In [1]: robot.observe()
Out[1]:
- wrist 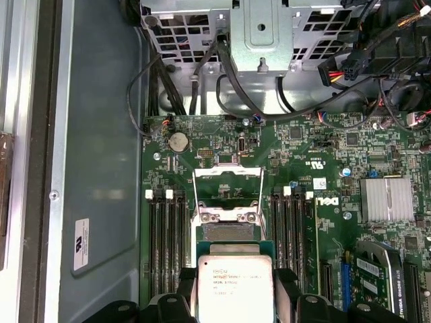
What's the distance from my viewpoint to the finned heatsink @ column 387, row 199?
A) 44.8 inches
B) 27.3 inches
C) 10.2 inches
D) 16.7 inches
C)

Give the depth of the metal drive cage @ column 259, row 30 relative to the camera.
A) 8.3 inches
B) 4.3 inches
A)

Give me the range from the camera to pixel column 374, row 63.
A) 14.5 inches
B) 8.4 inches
B)

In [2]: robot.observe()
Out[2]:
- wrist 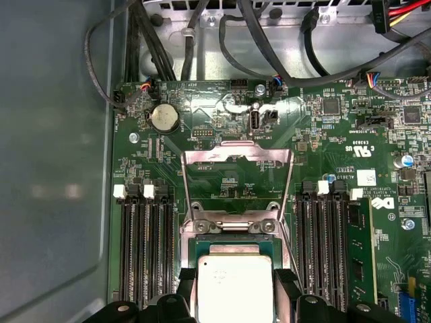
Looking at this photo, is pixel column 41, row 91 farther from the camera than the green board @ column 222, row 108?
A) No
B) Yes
A)

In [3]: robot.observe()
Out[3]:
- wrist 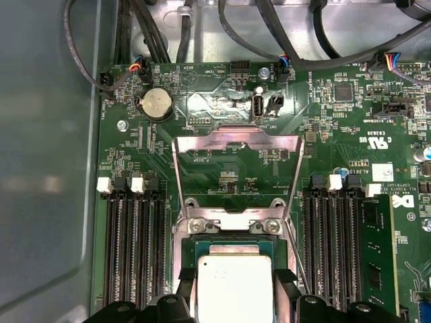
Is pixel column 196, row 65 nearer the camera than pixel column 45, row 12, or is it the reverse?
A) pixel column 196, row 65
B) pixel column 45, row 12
B)

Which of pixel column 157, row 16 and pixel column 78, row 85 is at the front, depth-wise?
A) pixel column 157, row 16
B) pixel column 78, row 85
B)

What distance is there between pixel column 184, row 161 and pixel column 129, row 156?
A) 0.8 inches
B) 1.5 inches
B)

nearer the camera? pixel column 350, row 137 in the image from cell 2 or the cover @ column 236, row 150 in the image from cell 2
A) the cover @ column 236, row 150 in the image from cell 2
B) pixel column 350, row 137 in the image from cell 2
A)

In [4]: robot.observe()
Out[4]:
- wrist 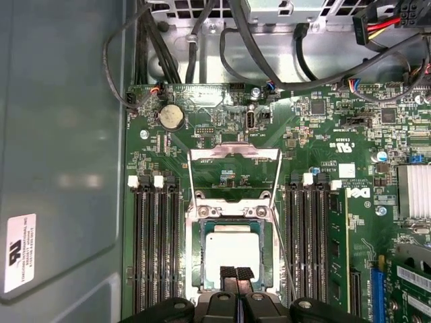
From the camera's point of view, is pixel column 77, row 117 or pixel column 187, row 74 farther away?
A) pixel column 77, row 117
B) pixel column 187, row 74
B)

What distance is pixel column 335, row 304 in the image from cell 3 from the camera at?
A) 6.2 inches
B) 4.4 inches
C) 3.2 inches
A)

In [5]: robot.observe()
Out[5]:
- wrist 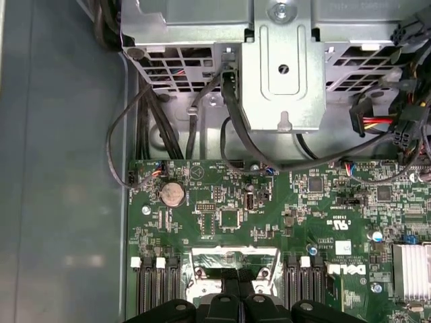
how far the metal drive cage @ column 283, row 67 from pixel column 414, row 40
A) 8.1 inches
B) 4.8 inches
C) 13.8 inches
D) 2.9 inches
D)

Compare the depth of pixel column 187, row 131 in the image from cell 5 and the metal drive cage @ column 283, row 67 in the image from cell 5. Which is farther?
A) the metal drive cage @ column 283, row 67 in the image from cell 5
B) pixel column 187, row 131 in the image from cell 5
B)

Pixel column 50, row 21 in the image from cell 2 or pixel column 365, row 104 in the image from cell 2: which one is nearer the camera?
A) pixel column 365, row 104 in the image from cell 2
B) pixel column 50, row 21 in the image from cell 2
B)

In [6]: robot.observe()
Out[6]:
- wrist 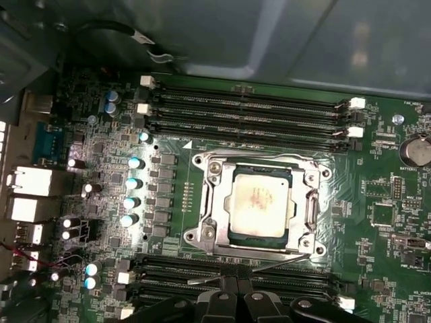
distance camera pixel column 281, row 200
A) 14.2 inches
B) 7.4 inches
B)

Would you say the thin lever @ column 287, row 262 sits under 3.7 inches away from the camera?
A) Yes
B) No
B)

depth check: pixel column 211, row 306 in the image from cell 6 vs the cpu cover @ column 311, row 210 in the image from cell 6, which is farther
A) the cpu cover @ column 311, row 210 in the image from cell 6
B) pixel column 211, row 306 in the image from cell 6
A)

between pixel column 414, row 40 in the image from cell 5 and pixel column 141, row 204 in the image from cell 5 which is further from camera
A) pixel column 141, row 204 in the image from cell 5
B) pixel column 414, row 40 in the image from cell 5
A)

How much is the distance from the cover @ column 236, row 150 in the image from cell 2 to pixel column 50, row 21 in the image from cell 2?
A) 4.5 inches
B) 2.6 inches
A)

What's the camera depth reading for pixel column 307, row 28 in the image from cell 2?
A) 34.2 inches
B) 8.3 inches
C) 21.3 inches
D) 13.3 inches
B)

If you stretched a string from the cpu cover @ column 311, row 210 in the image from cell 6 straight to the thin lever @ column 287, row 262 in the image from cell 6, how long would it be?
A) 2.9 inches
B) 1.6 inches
B)

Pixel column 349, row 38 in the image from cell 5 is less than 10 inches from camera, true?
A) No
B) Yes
B)

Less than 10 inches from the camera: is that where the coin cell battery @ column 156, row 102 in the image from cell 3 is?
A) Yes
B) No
A)

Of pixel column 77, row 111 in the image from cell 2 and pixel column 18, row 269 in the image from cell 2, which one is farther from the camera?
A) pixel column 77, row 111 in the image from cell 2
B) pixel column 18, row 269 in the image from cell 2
A)

